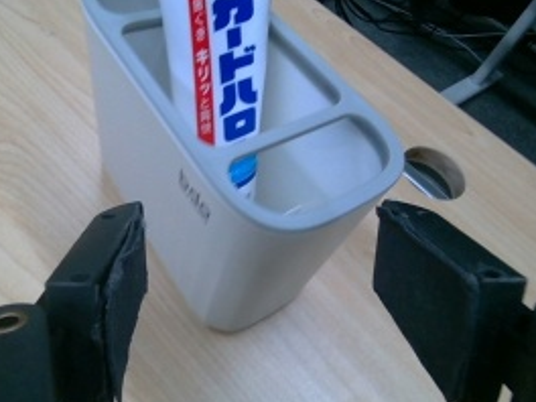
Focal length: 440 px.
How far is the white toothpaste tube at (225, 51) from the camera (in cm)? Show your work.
Physical span ~ 4.0 cm
Edge pixels: (167, 51), (264, 51)
Span in pixels = 264 - 167 = 97 px
Distance from the camera = focal length * physical span / span in pixels = 440 * 4.0 / 97 = 18.1 cm
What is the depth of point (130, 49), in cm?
17.0
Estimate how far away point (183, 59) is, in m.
0.179
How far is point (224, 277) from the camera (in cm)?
17.7
